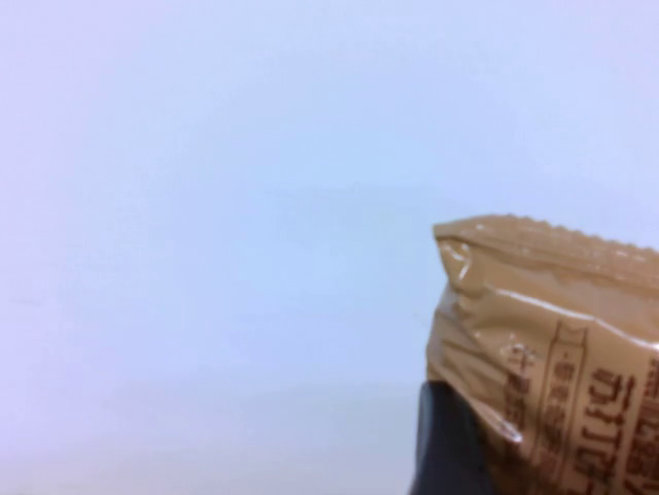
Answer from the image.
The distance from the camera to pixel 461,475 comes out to 8.4 cm.
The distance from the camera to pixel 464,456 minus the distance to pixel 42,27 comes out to -18.9 cm.
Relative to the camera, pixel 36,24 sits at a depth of 27.8 cm.
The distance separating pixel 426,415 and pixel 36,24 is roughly 26.2 cm.
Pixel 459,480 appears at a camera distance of 8.4 cm.
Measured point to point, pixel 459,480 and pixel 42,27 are 27.5 cm apart.
